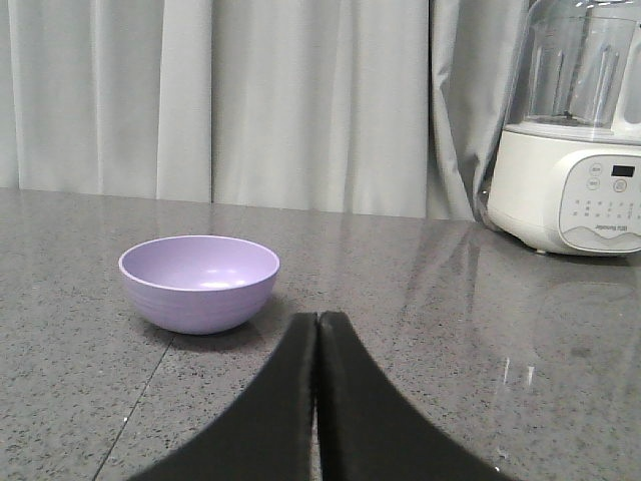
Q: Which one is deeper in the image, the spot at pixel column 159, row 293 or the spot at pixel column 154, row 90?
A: the spot at pixel column 154, row 90
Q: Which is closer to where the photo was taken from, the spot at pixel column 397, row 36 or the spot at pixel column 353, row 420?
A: the spot at pixel column 353, row 420
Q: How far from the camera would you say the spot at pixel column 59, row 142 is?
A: 85.8 centimeters
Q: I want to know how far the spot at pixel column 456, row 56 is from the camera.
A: 84.9 centimeters
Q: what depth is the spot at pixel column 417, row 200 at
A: 88.9 centimeters
